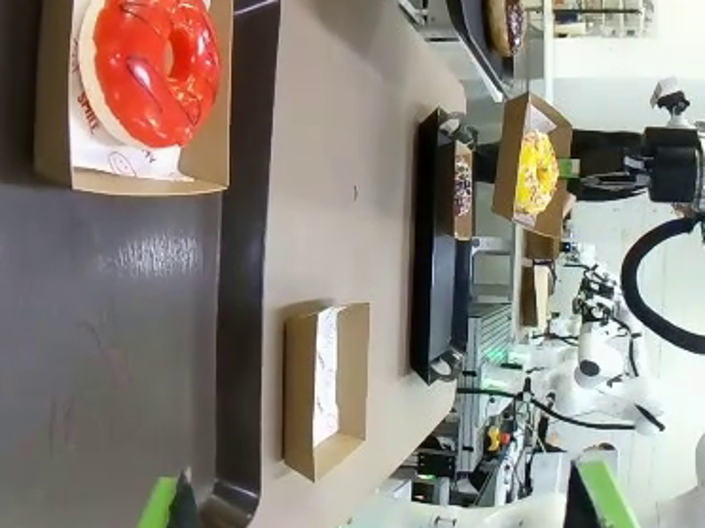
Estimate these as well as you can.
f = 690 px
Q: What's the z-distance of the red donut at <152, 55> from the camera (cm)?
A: about 31.2cm
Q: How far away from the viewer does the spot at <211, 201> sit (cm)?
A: about 44.8cm
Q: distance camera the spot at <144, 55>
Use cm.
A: about 30.9cm
